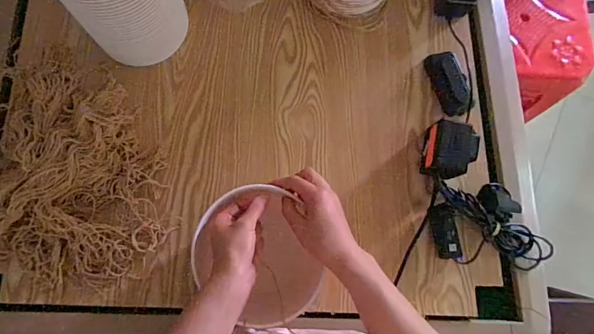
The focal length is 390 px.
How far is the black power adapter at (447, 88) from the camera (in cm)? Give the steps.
Edge pixels: (434, 53), (463, 114)
Real span ≈ 11.1 cm
Apparent span = sqrt((463 - 434)^2 + (114 - 53)^2) = 68 px
Depth = focal length * real span / apparent span = 390 * 11.1 / 68 = 63.7 cm
